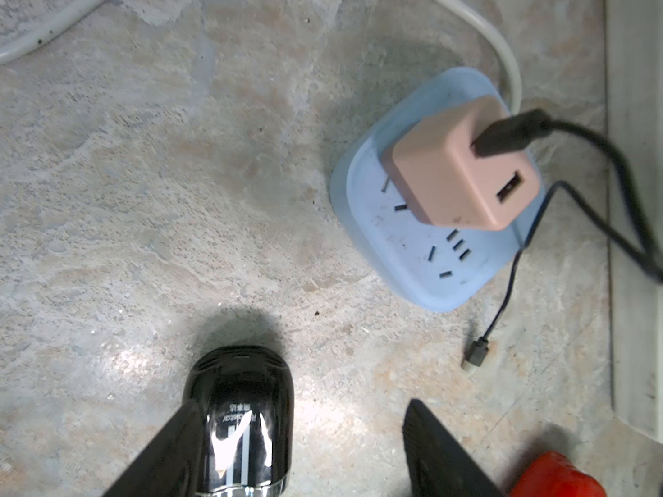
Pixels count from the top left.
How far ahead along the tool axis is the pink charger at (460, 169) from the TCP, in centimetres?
3.7 cm
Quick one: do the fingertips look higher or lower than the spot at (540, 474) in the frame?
Higher
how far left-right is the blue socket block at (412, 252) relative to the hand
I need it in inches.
Right by 2.2 in
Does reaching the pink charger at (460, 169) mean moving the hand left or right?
Right
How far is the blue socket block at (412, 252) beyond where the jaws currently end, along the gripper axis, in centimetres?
6.9 cm
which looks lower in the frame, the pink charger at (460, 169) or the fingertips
The fingertips
